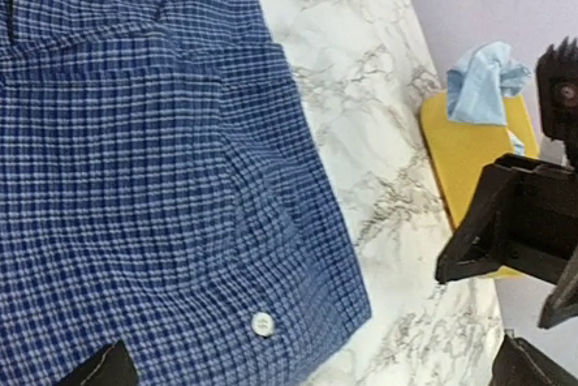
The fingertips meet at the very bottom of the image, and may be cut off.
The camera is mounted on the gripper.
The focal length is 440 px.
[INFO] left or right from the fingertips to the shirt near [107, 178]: Left
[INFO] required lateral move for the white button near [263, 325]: Left
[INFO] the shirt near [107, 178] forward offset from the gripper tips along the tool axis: 0.11m
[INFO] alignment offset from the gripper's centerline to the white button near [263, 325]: Left 0.03m, down 0.09m
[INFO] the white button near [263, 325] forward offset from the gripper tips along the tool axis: 0.10m
